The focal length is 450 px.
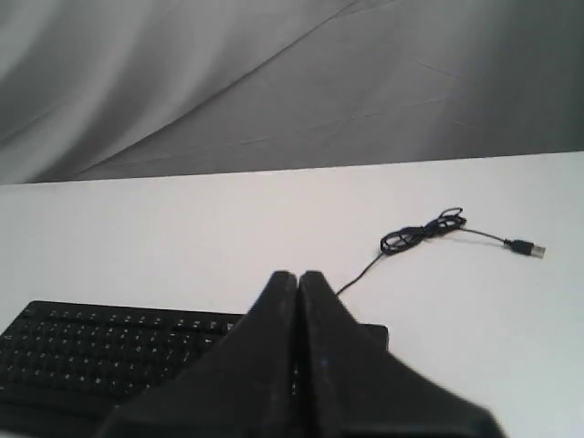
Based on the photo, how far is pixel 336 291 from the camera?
51.1cm

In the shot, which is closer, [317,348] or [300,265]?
[317,348]

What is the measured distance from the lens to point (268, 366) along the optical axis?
2.73 inches

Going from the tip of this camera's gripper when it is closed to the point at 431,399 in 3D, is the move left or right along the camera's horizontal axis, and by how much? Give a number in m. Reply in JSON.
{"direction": "right", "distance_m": 0.017}

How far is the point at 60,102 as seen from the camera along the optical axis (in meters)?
1.24

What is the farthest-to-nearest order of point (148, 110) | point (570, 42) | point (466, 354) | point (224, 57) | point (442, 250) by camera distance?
point (148, 110) > point (224, 57) > point (570, 42) > point (442, 250) > point (466, 354)

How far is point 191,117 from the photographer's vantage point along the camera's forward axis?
1.24 meters

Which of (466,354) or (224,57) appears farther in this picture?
(224,57)

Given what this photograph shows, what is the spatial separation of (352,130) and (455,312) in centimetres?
78.6

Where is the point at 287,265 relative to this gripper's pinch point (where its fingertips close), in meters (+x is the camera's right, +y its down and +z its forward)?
(-0.006, 0.048, 0.441)

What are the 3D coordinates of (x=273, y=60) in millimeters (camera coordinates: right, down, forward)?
(-44, -346, 1116)

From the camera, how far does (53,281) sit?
625 millimetres

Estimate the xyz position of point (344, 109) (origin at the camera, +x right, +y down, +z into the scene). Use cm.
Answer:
(13.7, -23.3, 115.7)

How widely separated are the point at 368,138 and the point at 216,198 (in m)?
0.58

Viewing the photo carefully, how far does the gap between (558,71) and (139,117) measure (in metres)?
1.04

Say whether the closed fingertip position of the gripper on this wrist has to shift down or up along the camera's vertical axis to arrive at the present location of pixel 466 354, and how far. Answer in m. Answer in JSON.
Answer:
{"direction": "down", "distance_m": 0.108}

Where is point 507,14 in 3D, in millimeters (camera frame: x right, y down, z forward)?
(449, -387, 942)

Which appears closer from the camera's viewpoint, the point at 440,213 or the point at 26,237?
the point at 440,213

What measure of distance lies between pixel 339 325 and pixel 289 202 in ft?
1.96

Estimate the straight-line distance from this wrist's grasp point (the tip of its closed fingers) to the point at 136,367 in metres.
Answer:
0.38

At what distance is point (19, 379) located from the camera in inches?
18.17

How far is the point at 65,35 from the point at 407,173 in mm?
928

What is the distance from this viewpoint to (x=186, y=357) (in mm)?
445

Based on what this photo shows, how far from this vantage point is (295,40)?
1.08 meters

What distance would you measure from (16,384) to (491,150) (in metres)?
1.06

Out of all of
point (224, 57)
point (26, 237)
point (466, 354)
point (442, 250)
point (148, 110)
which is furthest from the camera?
point (148, 110)

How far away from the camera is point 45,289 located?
2.011ft
